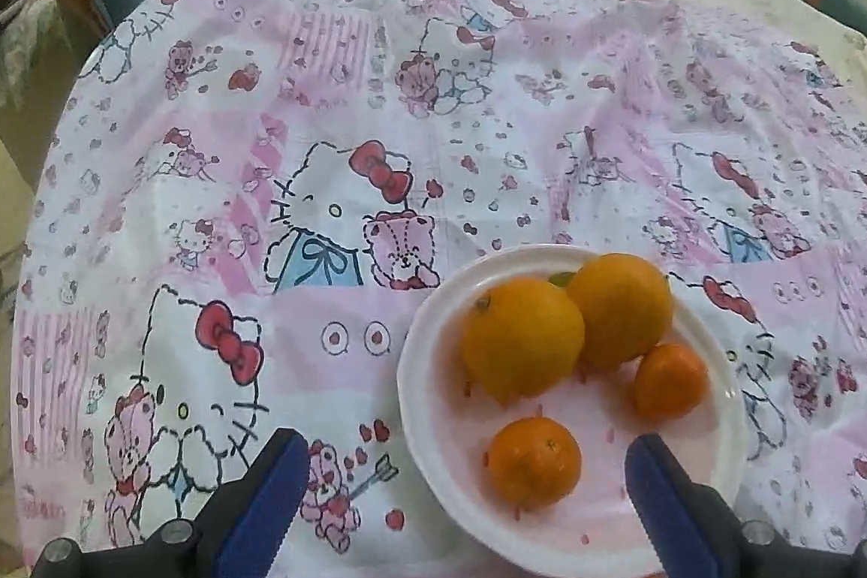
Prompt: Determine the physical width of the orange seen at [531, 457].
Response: Approx. 4.4 centimetres.

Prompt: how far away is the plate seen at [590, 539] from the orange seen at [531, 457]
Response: Approx. 5.5 centimetres.

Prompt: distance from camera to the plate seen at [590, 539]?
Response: Approx. 20.0 centimetres.

